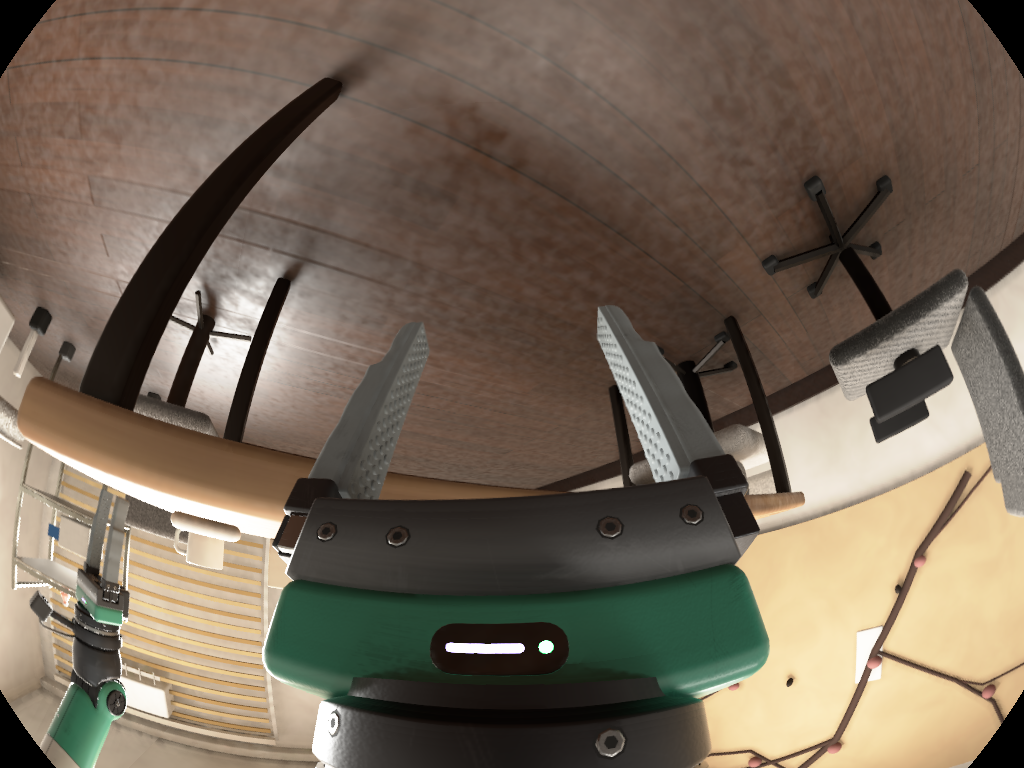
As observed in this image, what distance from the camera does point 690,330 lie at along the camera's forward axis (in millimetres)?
1306

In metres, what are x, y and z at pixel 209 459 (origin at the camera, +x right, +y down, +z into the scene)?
(-0.193, 0.048, 0.168)

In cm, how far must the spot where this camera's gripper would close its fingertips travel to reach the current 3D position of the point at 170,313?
33.6

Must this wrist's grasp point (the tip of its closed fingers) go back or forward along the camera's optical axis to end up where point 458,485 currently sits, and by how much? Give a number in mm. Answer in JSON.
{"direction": "forward", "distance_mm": 106}

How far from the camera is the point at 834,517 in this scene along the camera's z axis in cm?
135.7

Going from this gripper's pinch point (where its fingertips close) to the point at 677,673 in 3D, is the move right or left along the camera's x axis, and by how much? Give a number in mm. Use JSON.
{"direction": "right", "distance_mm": 22}

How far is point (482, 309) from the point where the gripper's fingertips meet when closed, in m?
1.036

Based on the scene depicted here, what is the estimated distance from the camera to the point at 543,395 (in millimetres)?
1764

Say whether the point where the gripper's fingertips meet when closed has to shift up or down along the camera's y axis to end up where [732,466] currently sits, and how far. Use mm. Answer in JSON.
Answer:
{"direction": "down", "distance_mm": 45}

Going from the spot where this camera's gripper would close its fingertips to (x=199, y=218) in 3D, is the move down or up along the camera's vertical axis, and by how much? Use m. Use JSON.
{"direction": "up", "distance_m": 0.145}

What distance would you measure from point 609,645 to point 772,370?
2.143 meters

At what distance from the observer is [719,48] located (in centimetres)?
41.0

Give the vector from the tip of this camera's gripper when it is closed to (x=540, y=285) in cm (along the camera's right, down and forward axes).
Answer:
(8.9, -27.9, 91.6)

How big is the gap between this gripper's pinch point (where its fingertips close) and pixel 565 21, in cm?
69.0

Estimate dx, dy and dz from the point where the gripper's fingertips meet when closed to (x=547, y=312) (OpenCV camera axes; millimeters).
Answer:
(121, -217, 1035)

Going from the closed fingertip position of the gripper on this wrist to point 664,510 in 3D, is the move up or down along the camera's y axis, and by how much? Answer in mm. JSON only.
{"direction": "down", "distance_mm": 48}

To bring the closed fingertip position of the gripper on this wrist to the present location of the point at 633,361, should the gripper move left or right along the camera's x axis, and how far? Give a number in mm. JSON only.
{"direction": "right", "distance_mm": 42}

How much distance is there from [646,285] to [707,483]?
3.773 ft

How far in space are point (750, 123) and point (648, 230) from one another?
421mm

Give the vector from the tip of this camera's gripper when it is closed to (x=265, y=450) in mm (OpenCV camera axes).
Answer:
(-165, 71, 33)
